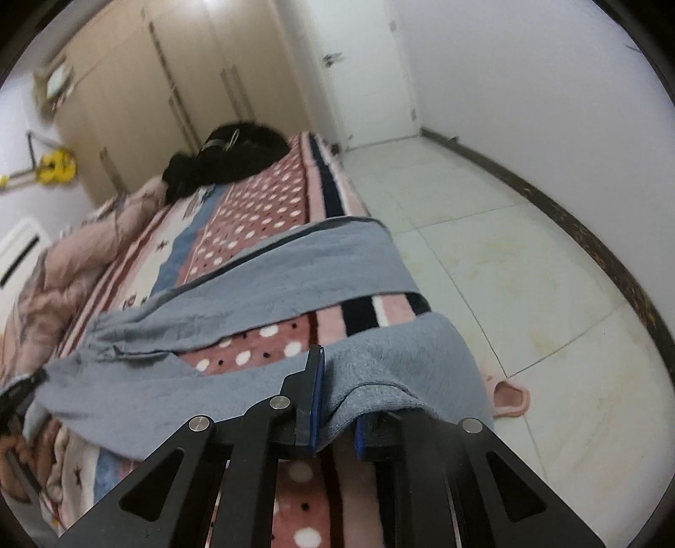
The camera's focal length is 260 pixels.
Of the point at 396,208 and the point at 194,211, the one in front from the camera's view is the point at 194,211.
Out of the point at 394,235 and the point at 322,226, closest to the camera is the point at 322,226.
Between the point at 349,323 and the point at 309,498, the lens is nearest to the point at 309,498.
Along the camera's viewing axis, the point at 469,87 is 117.3cm out.
The real-world distance between the point at 194,211 and the point at 396,208 is approximately 105.9cm.
